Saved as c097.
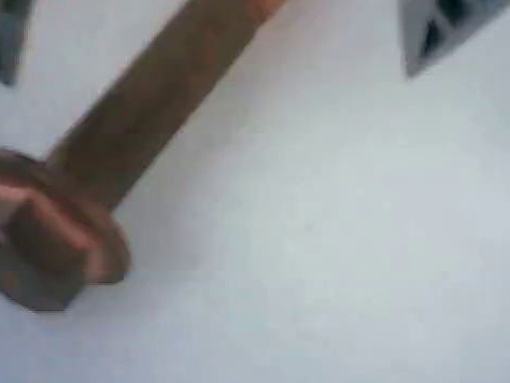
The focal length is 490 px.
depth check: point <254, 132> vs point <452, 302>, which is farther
My answer is point <452, 302>.
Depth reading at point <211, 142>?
Depth: 5.6 inches.
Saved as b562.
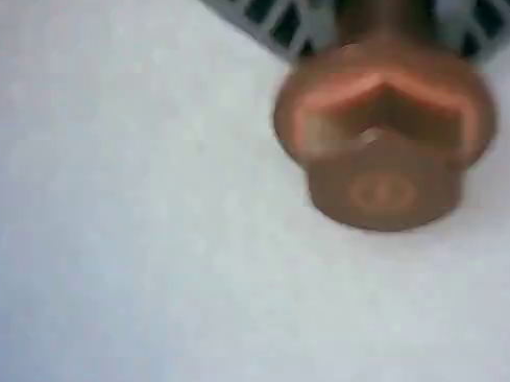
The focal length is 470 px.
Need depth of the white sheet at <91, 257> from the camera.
Roughly 4.7 inches from the viewpoint.
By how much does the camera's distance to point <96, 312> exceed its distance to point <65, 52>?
It's 1.4 inches deeper.
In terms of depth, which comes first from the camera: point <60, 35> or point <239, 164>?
Should be point <60, 35>.
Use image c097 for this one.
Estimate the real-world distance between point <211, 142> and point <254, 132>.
Somewhere around 0.5 inches.
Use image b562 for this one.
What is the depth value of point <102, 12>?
3.6 inches from the camera.
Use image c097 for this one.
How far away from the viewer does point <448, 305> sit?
The camera is 7.1 inches from point <448, 305>.
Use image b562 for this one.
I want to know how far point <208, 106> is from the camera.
The camera is 4.1 inches from point <208, 106>.
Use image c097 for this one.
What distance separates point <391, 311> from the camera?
It's roughly 7.1 inches from the lens.
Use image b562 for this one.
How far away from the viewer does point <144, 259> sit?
It's 4.9 inches away.
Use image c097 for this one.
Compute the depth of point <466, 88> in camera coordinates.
Maybe 5.6 inches.
